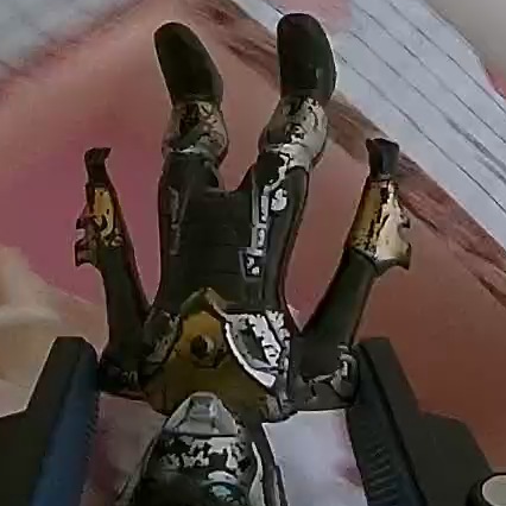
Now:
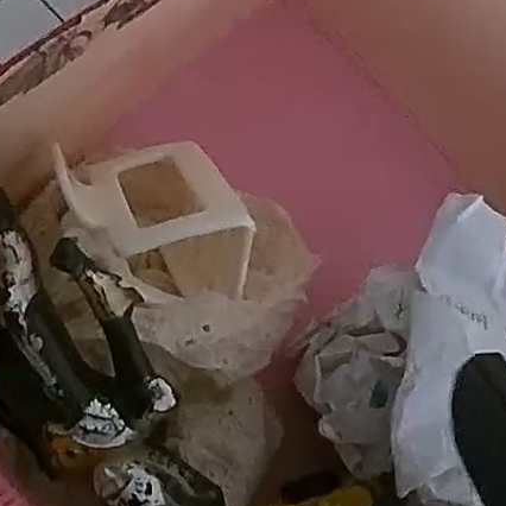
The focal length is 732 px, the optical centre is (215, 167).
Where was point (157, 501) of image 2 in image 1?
out of view
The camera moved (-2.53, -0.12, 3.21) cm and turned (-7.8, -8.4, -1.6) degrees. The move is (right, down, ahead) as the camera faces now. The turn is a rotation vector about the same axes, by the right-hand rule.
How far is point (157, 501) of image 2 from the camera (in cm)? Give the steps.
In image 1: out of view, so can't triangulate
Depth ≈ 15.1 cm
